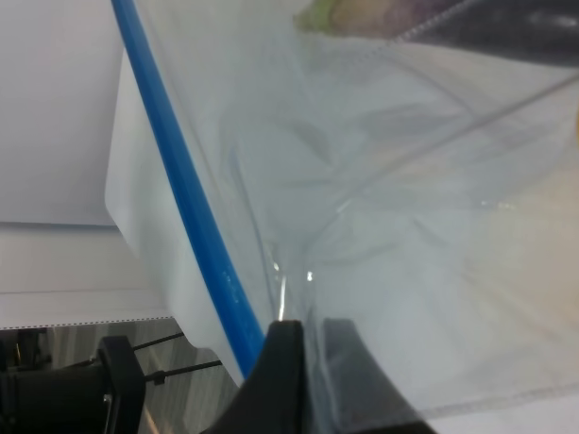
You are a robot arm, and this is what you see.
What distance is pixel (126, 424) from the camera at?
603 millimetres
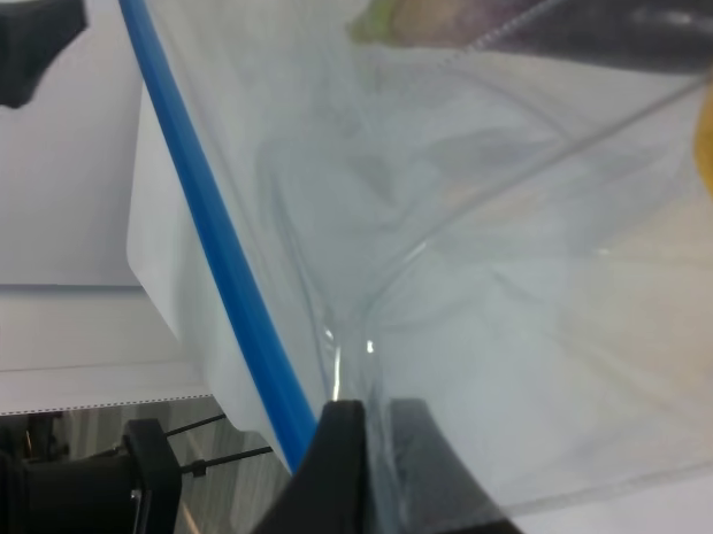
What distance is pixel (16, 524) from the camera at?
544 millimetres
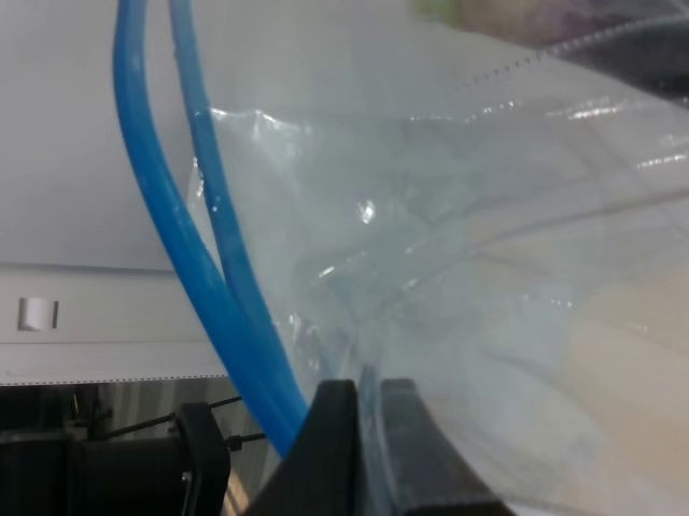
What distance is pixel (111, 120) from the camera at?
837 millimetres
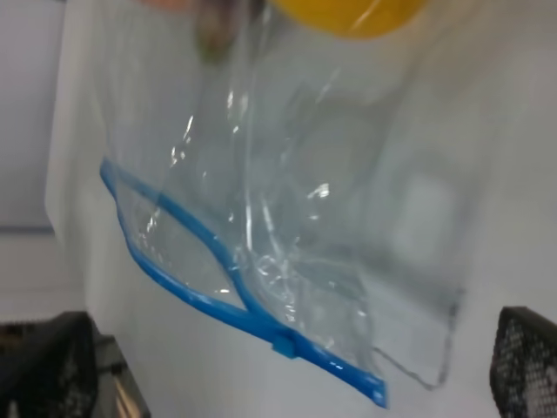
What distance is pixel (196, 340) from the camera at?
370 millimetres
